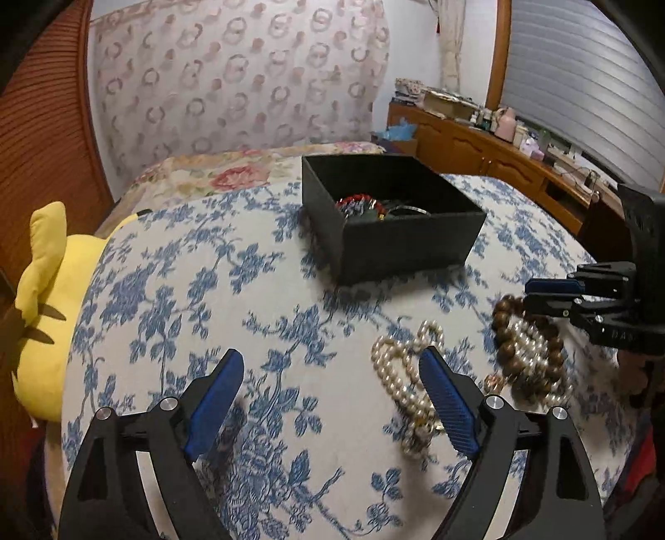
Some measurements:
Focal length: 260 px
From where the picture was taken, the wooden sideboard at x=491, y=154 is about 114.9 cm away.
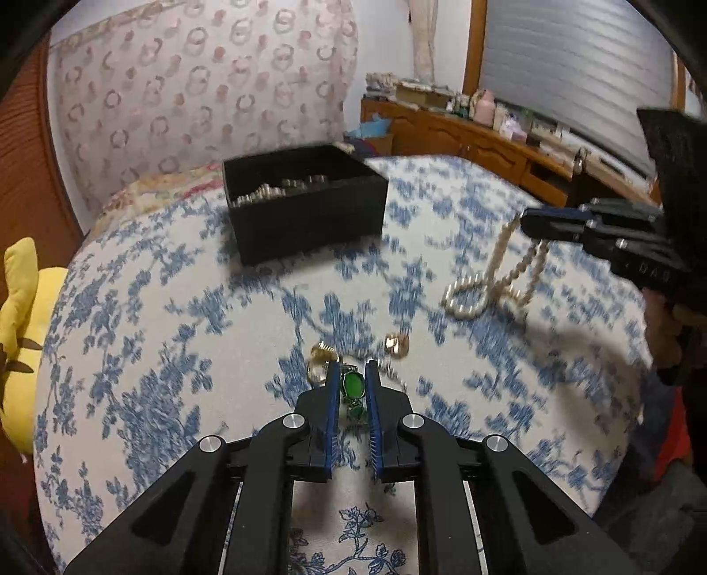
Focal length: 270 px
From where the picture was taken, the small rose-gold charm at x=396, y=345 is about 16.2 cm away.
